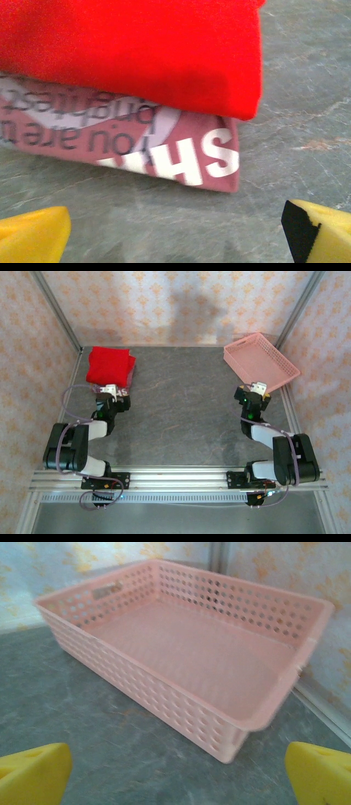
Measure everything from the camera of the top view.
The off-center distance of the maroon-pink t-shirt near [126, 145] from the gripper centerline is 3.0 cm to the left.
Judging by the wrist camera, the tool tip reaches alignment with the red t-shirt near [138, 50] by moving up.
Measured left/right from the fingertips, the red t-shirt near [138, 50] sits 2.0 cm to the left.
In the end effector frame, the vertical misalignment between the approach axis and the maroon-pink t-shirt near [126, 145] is 0.7 cm up.
